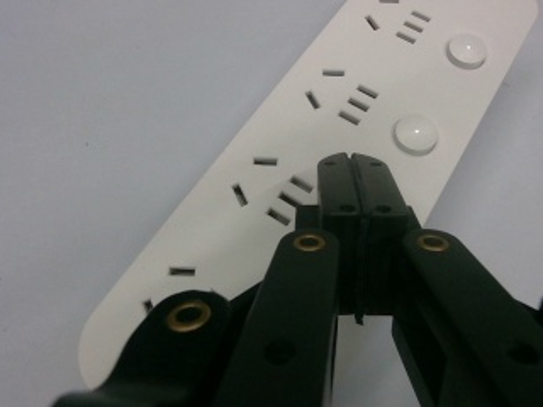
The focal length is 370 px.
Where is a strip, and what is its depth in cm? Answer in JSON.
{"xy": [245, 153], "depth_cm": 12.7}
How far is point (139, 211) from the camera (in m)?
0.148
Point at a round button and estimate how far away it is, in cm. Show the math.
Position in the image: (416, 134)
Edges: (394, 135), (436, 135)
Apparent size = 436 - 394 = 42 px
Actual size: about 1.5 cm
Distance from the camera = focal length * actual size / apparent size = 370 * 1.5 / 42 = 13.2 cm
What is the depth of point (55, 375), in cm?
12.6
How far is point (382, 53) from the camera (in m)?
0.143
